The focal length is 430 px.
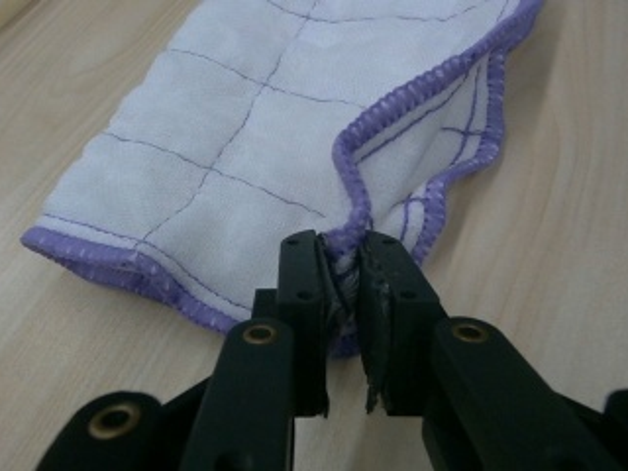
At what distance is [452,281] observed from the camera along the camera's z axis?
124 mm

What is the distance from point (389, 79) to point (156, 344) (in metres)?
0.115

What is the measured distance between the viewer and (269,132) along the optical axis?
13.5 centimetres

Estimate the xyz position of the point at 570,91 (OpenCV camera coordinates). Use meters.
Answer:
(0.090, -0.051, 0.151)

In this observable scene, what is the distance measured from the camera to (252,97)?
0.485 feet

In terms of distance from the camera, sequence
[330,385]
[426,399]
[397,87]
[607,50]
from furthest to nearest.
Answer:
[607,50] > [397,87] > [330,385] > [426,399]

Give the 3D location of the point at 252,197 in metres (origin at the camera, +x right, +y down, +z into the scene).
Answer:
(-0.017, -0.011, 0.118)

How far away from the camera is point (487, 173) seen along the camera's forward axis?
0.439 feet

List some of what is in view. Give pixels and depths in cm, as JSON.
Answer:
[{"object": "cloth", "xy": [263, 128], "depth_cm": 13.6}]

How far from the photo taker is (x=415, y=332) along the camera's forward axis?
0.245 ft

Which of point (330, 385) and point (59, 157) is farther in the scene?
point (59, 157)

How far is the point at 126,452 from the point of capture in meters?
0.050

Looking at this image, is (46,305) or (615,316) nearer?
(615,316)

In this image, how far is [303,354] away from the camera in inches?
2.95

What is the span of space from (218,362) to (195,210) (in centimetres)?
6.1

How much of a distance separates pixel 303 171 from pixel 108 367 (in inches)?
3.27

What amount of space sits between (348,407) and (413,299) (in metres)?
0.050

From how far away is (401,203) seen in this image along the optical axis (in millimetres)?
112
